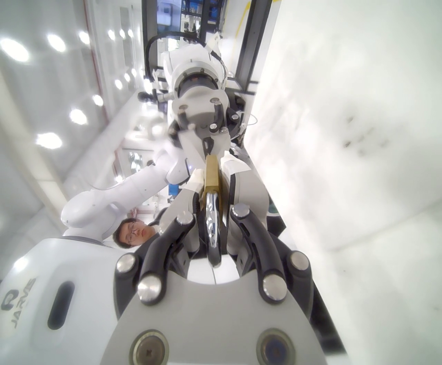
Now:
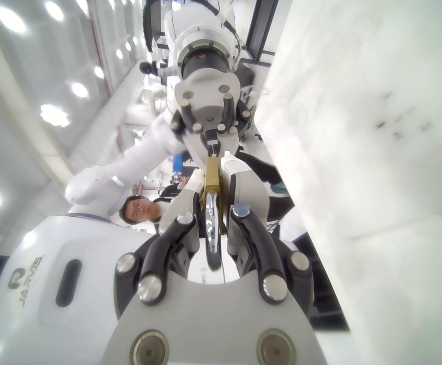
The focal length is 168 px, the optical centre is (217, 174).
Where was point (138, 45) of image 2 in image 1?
[137, 77]
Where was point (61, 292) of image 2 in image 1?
[53, 314]
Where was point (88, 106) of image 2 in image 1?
[86, 132]
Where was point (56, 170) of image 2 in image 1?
[50, 195]
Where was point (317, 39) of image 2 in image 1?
[292, 72]
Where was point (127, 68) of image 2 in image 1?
[126, 96]
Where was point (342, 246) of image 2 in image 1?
[328, 258]
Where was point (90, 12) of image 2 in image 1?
[91, 46]
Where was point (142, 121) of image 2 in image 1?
[139, 146]
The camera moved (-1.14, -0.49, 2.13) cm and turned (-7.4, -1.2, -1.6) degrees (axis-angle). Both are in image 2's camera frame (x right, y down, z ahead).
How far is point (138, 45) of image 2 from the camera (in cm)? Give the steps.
In image 1: (137, 77)
Lens distortion: small
Without the rotation = (137, 77) rotated by (7.4, 1.2, 1.6) degrees = (138, 44)
Parallax in y = 44 − 45 = -1 px, too small to triangulate
Depth by eye ≈ 492.0 cm
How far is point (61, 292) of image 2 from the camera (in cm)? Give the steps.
In image 1: (53, 314)
Lens distortion: too large to triangulate
Depth by eye ≈ 23.0 cm
